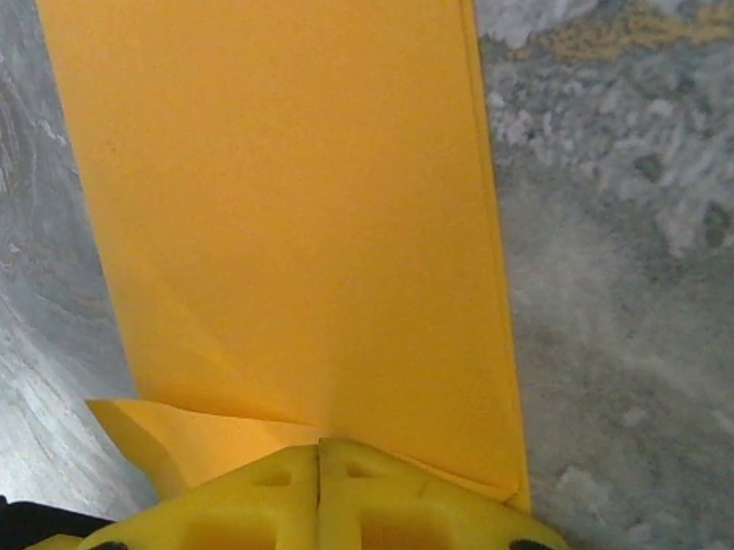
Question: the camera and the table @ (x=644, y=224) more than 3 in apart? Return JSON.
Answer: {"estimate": false}

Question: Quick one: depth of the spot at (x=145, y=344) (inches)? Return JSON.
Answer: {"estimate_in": 5.3}

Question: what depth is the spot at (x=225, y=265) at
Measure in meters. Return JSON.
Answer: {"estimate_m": 0.101}

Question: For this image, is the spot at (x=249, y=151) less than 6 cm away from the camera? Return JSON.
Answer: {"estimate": false}

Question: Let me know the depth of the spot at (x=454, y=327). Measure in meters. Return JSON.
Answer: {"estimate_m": 0.072}

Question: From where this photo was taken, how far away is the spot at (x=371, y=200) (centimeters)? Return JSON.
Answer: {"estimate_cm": 7.4}

